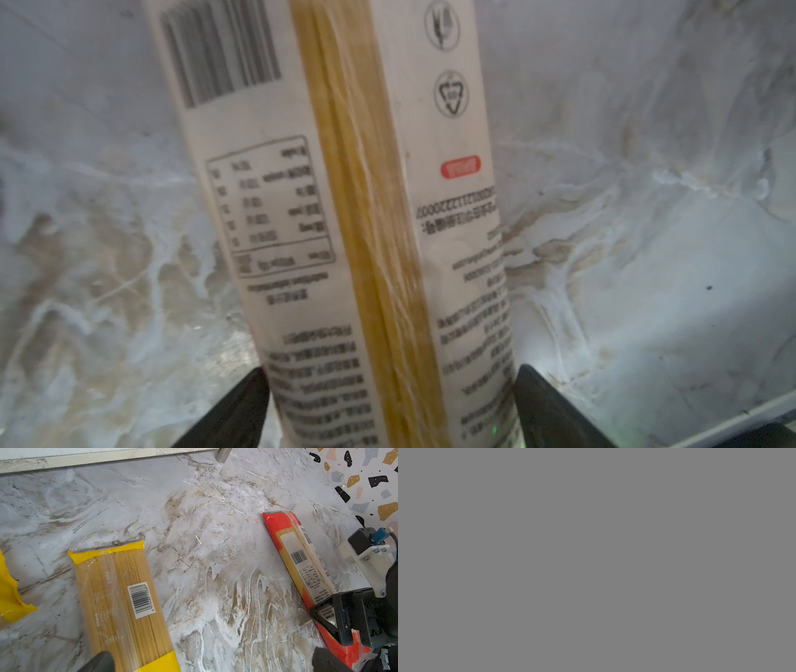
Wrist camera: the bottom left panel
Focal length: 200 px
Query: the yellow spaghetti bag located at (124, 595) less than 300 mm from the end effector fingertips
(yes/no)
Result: Yes
